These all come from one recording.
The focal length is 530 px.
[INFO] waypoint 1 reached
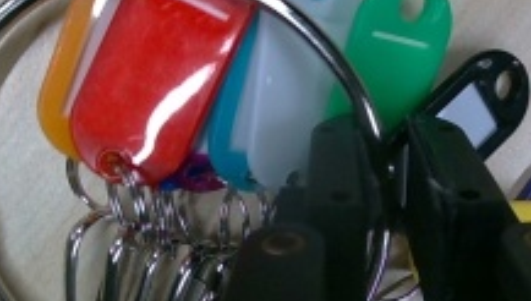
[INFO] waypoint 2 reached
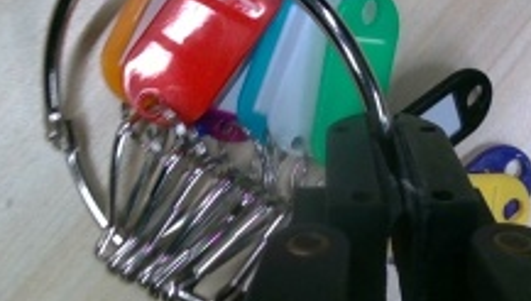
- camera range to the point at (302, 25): 5 inches
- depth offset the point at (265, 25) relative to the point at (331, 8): 1 inch
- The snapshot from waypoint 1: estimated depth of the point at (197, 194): 4 inches
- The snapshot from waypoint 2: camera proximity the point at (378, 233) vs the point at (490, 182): the point at (378, 233)
